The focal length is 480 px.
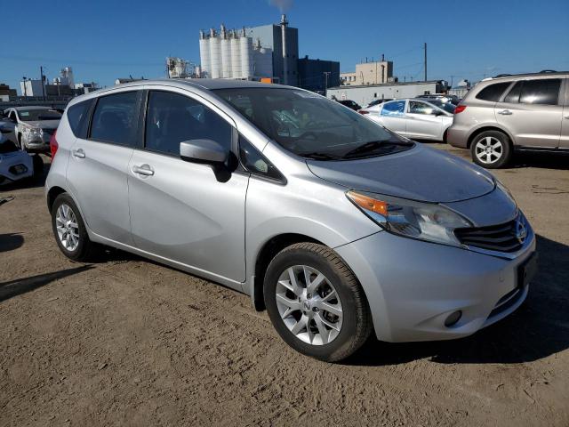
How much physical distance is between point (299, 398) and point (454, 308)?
941 mm

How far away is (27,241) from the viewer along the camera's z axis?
5594mm

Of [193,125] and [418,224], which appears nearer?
[418,224]

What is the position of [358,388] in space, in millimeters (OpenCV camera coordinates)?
(405, 953, 2631)

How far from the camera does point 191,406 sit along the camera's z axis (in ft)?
8.27

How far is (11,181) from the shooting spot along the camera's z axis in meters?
9.21

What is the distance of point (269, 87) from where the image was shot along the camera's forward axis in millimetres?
3924

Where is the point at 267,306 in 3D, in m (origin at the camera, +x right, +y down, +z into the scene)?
(-0.11, 0.58, 3.03)

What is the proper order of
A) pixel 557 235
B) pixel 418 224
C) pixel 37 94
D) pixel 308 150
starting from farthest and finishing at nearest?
pixel 37 94
pixel 557 235
pixel 308 150
pixel 418 224

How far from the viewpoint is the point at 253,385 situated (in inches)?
106

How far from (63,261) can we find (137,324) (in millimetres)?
1835

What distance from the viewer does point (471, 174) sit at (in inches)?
127

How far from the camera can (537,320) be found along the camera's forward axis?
3277 millimetres

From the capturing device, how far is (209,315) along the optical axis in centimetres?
352

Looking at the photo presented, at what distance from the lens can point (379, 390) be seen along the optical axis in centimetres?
261

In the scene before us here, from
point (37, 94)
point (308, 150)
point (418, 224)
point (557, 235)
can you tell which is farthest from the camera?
point (37, 94)

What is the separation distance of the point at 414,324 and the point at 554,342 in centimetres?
114

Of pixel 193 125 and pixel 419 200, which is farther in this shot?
pixel 193 125

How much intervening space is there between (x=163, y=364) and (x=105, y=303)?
1.11m

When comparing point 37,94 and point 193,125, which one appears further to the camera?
point 37,94

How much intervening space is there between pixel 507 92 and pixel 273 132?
24.2ft

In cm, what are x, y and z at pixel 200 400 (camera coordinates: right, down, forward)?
(-45, 99, 256)

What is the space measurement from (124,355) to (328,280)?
139 cm
